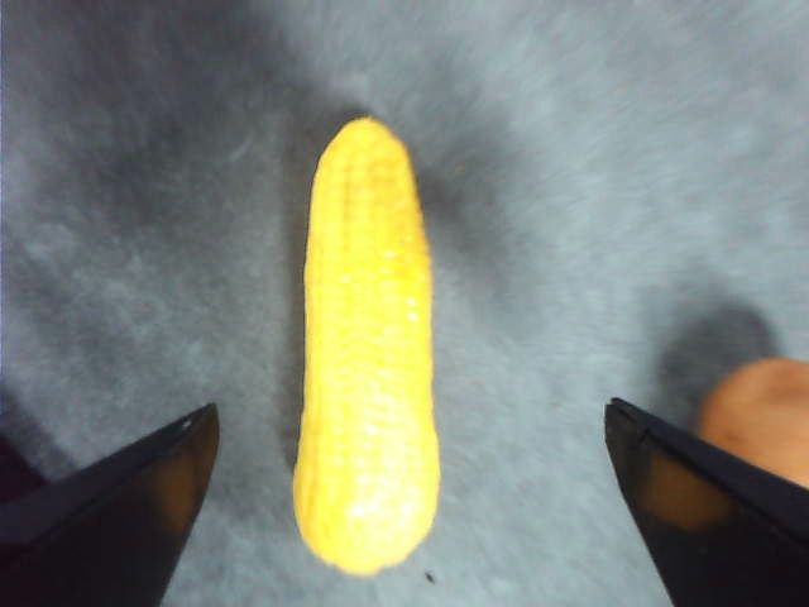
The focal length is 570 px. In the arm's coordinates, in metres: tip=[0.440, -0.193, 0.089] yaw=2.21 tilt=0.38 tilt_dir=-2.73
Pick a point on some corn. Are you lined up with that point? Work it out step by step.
Corn: at (367, 348)
Going straight down, the gripper lands at: (402, 396)
Error right in the picture ≈ -0.011 m
Error up in the picture ≈ 0.014 m
Picture right, in the arm's axes = (cos(yaw), sin(yaw)) = (cos(2.21), sin(2.21)) = (-0.597, 0.803)
Picture up, in the arm's axes = (-sin(yaw), cos(yaw)) = (-0.803, -0.597)
Move = error right × picture right + error up × picture up = -0.011 × (-0.597, 0.803) + 0.014 × (-0.803, -0.597) = (-0.005, -0.017) m
New position = tip + move = (0.440, -0.193) + (-0.005, -0.017) = (0.435, -0.210) m
Length of the move = √((-0.005)² + (-0.017)²) = 0.018 m
Lined up (within 0.02 m)? 0.018 < 0.02, so yes
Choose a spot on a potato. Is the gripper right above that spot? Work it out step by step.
Potato: at (764, 410)
Going straight down, the gripper lands at: (402, 396)
Error right in the picture ≈ 0.112 m
Error up in the picture ≈ -0.006 m
Picture right, in the arm's axes = (cos(yaw), sin(yaw)) = (cos(2.21), sin(2.21)) = (-0.597, 0.803)
Picture up, in the arm's axes = (-sin(yaw), cos(yaw)) = (-0.803, -0.597)
Move = error right × picture right + error up × picture up = 0.112 × (-0.597, 0.803) + (-0.006) × (-0.803, -0.597) = (-0.062, 0.094) m
New position = tip + move = (0.440, -0.193) + (-0.062, 0.094) = (0.378, -0.099) m
Length of the move = √((-0.062)² + 0.094²) = 0.113 m
Lined up (within 0.02 m)? 0.113 ≥ 0.02, so no
